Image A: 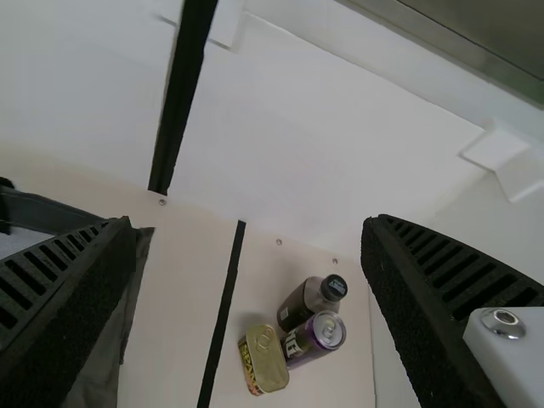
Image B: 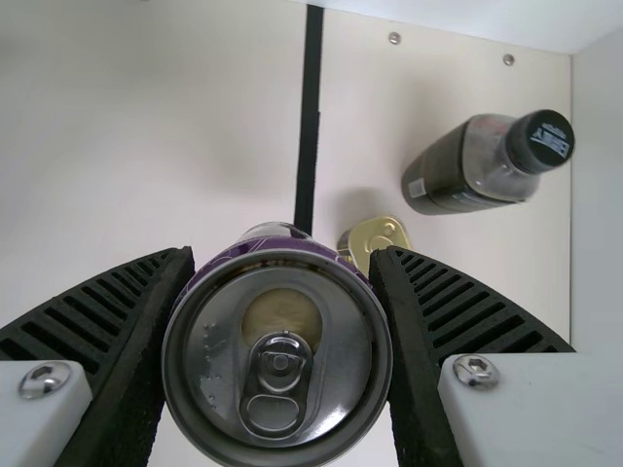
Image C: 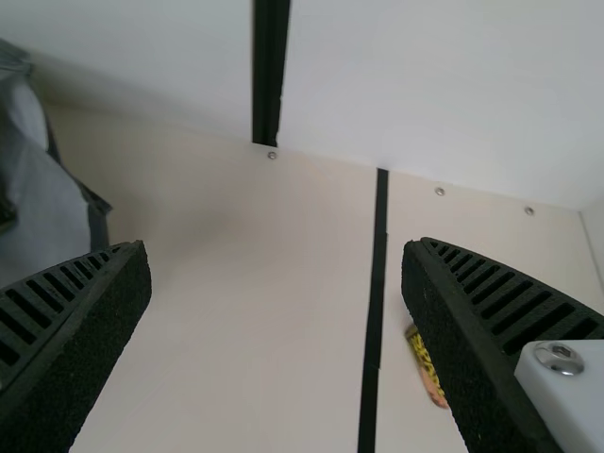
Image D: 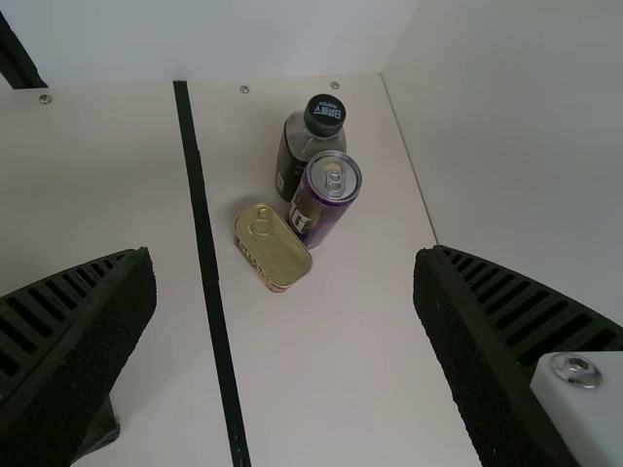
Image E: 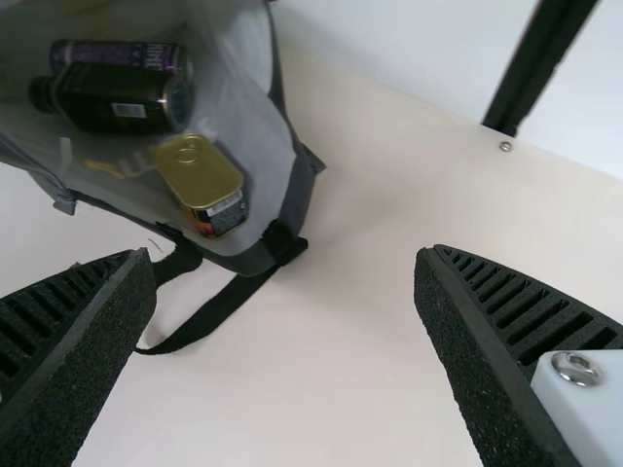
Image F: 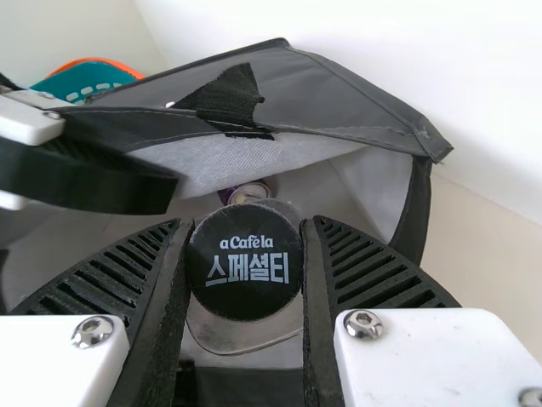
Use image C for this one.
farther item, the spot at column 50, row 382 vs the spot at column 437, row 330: The spot at column 437, row 330.
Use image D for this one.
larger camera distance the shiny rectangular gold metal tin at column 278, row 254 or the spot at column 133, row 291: The shiny rectangular gold metal tin at column 278, row 254.
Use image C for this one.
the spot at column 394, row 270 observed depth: 18.7 in.
